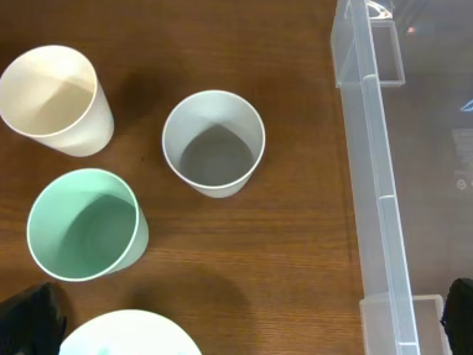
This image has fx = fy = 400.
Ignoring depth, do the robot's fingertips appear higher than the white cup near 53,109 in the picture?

No.

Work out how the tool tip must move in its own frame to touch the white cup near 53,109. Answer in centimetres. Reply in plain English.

The TCP reaches the white cup near 53,109 after a tool-frame translation of 18.3 cm left, 4.5 cm down and 27.2 cm forward.

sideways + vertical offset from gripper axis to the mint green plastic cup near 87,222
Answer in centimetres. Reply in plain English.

The alignment correction needed for the mint green plastic cup near 87,222 in the gripper's frame is 14.8 cm left and 12.9 cm down.

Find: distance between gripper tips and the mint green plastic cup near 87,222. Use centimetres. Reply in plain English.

From the end effector fingertips to the mint green plastic cup near 87,222 it is 29.4 cm.

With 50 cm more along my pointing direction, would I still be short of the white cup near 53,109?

No

